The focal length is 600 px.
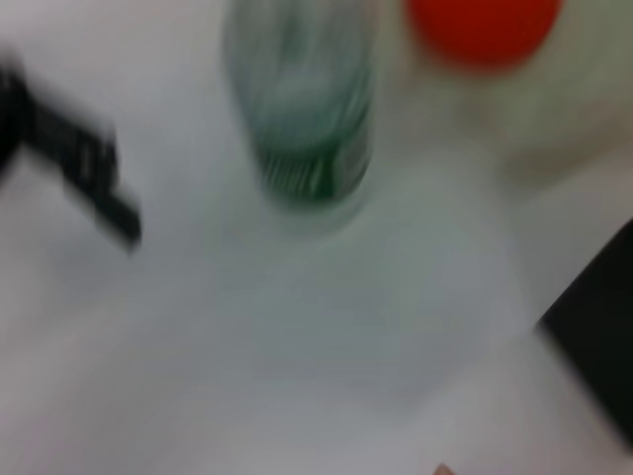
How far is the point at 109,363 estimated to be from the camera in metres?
0.319

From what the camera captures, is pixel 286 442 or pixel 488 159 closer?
pixel 286 442

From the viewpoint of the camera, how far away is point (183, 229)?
1.136 feet

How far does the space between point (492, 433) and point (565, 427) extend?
0.114 ft

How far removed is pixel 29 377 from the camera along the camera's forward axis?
0.320 metres

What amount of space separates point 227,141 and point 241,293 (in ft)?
0.326

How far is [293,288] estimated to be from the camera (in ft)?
1.074

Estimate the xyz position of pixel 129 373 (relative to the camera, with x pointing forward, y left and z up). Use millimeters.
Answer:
(316, 102, -71)

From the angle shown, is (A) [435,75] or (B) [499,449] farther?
(A) [435,75]

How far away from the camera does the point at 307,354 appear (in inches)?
12.31

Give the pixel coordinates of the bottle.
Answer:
[307,99]

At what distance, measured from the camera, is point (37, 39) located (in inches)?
16.15

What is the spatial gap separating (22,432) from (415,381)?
0.665 feet

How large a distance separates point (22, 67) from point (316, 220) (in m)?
0.230

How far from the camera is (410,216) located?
13.35 inches

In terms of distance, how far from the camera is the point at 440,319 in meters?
0.315

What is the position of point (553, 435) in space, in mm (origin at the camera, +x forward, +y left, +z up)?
(289, -110, -94)

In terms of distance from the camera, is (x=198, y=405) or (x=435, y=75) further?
(x=435, y=75)
